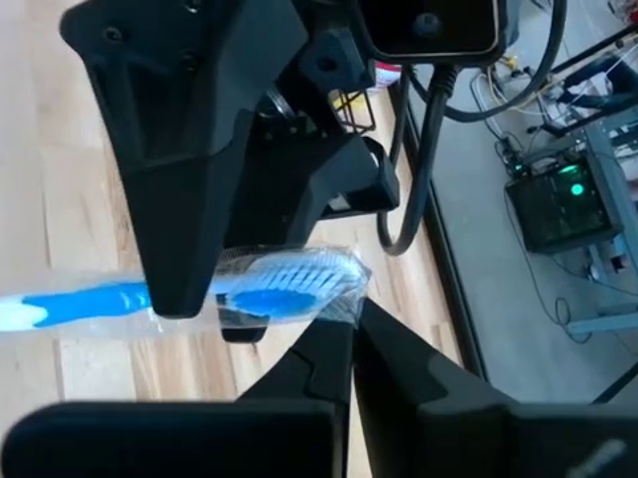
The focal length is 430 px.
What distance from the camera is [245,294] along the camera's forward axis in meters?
0.106

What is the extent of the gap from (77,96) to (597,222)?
116.64 inches

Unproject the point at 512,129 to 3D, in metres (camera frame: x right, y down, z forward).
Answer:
(1.458, -0.828, 3.279)

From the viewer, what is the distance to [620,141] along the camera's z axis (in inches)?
115.29

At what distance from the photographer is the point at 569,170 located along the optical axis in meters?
2.738

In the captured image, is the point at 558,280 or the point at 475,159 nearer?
the point at 475,159

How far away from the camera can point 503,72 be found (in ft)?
11.534

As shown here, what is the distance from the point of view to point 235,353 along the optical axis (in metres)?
0.354

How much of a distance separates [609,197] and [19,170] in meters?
3.053

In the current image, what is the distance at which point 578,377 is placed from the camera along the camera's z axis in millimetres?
2831

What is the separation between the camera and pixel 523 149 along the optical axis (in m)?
3.262

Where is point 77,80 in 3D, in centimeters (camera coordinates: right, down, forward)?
(-19.0, -12.5, 33.2)

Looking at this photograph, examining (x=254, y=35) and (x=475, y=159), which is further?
(x=475, y=159)

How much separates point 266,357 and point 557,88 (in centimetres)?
393.3

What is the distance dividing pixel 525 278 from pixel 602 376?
1071 millimetres

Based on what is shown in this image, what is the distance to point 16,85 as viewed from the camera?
0.302m

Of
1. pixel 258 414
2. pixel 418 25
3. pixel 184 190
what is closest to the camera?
pixel 258 414

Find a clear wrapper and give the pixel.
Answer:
(142, 299)
